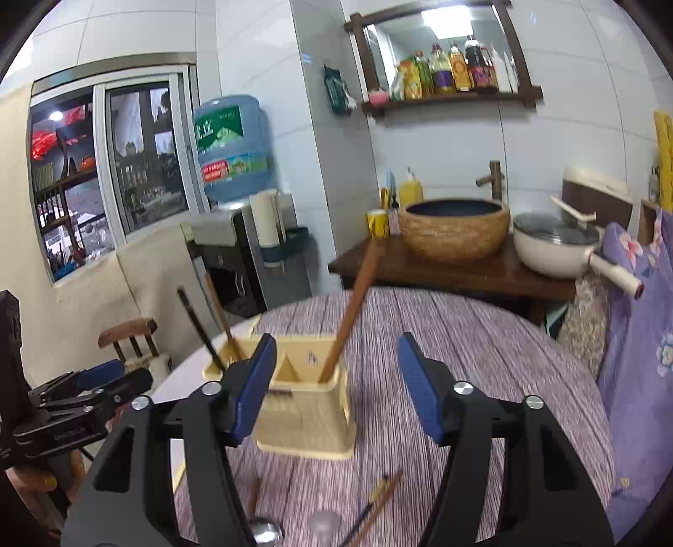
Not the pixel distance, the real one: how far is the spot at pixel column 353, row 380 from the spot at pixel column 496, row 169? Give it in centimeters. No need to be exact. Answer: 85 centimeters
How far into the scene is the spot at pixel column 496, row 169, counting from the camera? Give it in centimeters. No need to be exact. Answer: 76 centimeters
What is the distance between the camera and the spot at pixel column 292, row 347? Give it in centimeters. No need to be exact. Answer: 27 centimeters
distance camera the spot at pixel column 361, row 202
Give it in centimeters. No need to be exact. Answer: 104 centimeters
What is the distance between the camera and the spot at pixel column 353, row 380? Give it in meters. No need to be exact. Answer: 0.39 meters
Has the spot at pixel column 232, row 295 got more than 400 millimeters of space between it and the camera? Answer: yep
